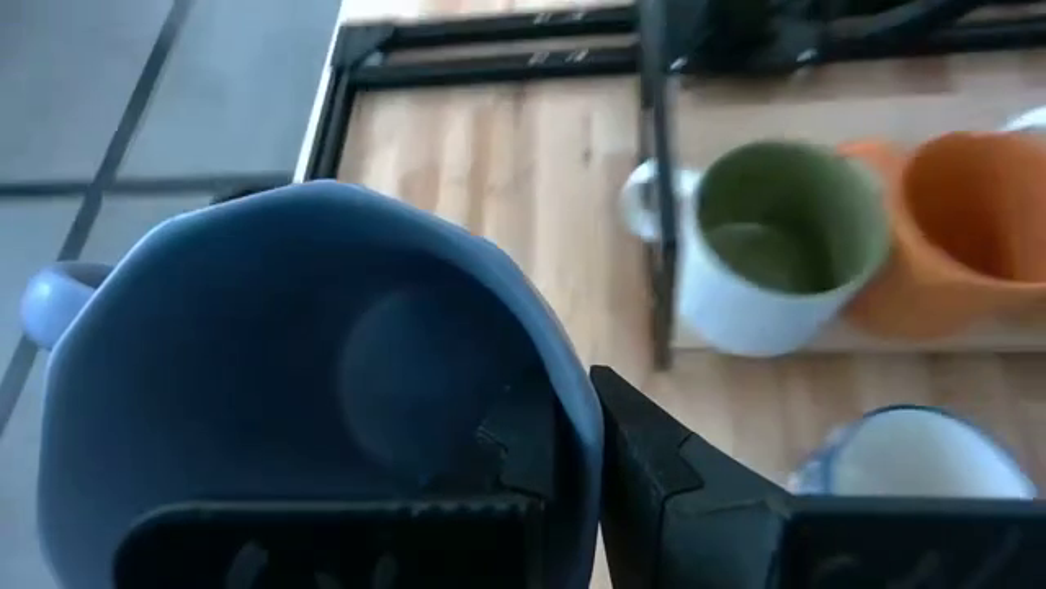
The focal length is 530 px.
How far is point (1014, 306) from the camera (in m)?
0.252
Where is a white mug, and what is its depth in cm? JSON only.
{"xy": [749, 303], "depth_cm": 27.0}
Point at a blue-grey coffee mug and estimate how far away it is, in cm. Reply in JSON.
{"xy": [291, 349], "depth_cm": 12.0}
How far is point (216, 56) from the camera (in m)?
2.033
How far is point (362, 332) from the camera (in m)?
0.129
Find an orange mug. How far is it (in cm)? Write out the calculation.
Pixel: (950, 218)
Edges: (943, 136), (949, 334)
Span in pixels = sqrt((949 - 943)^2 + (334 - 136)^2) = 198 px
Actual span ≈ 10.8 cm
Depth = focal length * actual span / span in pixels = 530 * 10.8 / 198 = 28.9 cm
